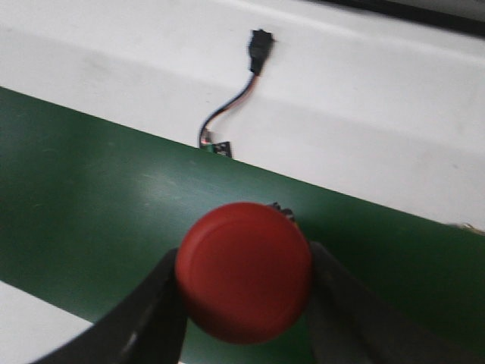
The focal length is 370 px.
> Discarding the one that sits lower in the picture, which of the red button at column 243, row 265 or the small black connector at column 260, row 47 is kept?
The small black connector.
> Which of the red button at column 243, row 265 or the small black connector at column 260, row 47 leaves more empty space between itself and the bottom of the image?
The small black connector.
